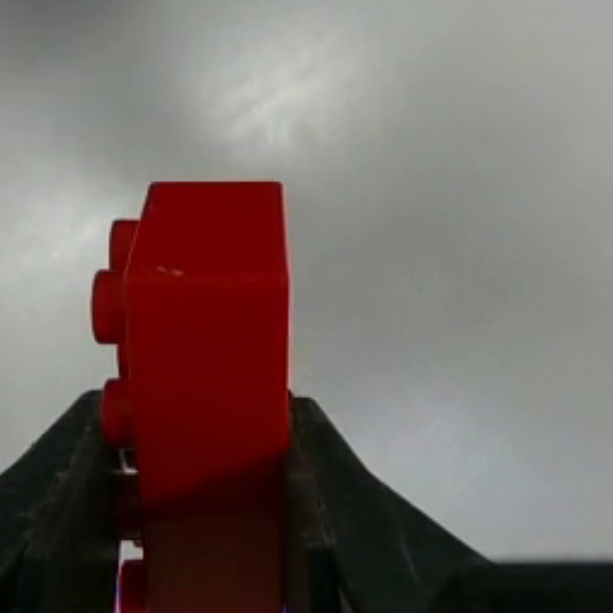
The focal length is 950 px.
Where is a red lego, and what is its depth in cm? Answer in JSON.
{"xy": [190, 304], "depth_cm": 11.1}
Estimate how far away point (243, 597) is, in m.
0.130
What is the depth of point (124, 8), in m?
0.330
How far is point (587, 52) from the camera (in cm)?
40.1
